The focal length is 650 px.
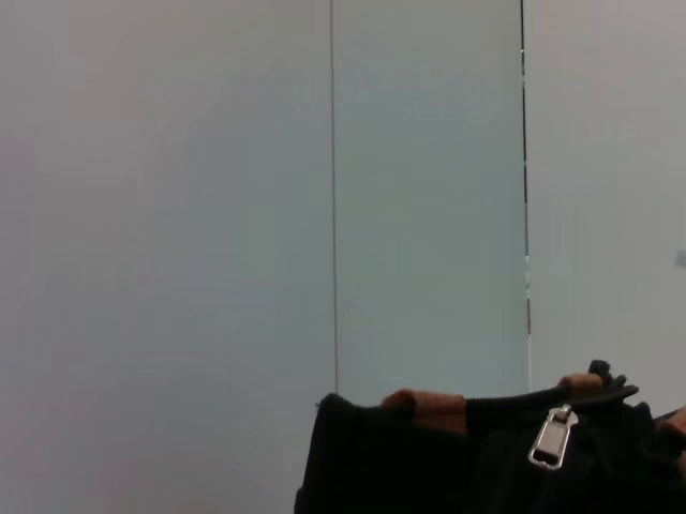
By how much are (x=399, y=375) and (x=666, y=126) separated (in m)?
0.440

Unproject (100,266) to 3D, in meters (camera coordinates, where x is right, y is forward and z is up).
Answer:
(-0.163, 0.455, -0.004)

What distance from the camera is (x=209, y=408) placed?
525 millimetres

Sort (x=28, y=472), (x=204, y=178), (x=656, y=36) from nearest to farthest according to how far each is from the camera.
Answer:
(x=28, y=472) → (x=204, y=178) → (x=656, y=36)

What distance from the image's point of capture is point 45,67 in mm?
420

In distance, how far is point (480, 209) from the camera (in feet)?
2.738

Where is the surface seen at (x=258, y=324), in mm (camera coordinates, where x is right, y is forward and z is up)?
(-66, 560, -56)

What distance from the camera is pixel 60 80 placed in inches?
16.82

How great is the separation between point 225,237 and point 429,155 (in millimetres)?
318

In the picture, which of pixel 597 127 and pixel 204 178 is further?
pixel 597 127

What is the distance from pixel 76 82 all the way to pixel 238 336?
0.230 metres

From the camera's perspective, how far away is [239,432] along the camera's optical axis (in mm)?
549

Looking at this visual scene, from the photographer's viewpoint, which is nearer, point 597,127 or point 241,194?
point 241,194

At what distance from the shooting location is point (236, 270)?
1.771ft

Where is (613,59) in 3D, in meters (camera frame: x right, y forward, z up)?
(0.350, 0.832, 0.253)

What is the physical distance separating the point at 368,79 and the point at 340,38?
2.14 inches

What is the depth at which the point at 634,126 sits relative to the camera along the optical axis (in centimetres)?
81.6

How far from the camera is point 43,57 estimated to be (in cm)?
41.9

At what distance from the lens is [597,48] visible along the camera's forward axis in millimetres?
848

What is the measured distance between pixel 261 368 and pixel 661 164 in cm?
55.3

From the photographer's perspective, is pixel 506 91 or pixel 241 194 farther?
pixel 506 91

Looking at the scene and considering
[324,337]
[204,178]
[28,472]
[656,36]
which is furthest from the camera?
[656,36]

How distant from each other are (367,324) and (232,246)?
19.8 cm
